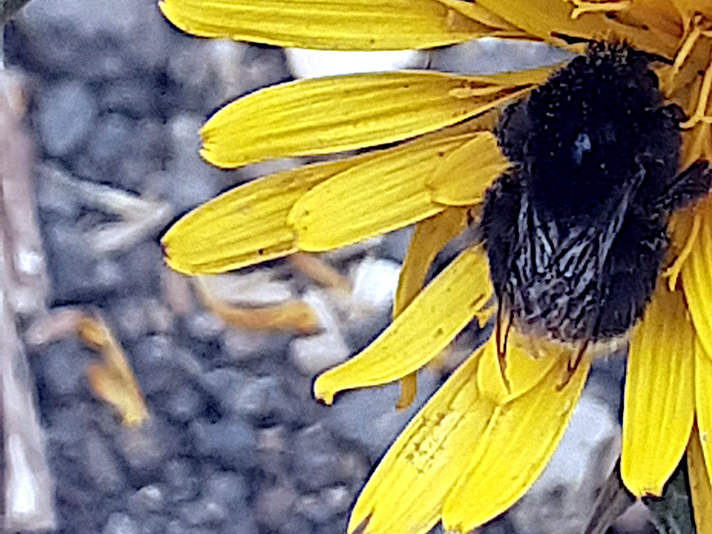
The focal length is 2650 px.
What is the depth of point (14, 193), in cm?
22.1
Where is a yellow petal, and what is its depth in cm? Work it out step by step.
Pixel: (351, 114)
Edges: (203, 136), (544, 76)
Apparent size = sqrt((544 - 203)**2 + (136 - 76)**2) = 346 px
Physical size ~ 1.8 cm
Distance = focal length * physical size / apparent size = 2650 * 1.8 / 346 = 13.8 cm
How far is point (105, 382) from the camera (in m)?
0.21
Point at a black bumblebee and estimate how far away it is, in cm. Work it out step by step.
Pixel: (585, 198)
Edges: (557, 340), (620, 46)
Apparent size = sqrt((620 - 557)**2 + (340 - 46)**2) = 301 px
Physical size ~ 1.5 cm
Distance = focal length * physical size / apparent size = 2650 * 1.5 / 301 = 13.2 cm
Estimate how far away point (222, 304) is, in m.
0.22
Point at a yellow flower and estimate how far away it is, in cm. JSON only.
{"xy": [448, 147], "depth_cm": 14.1}
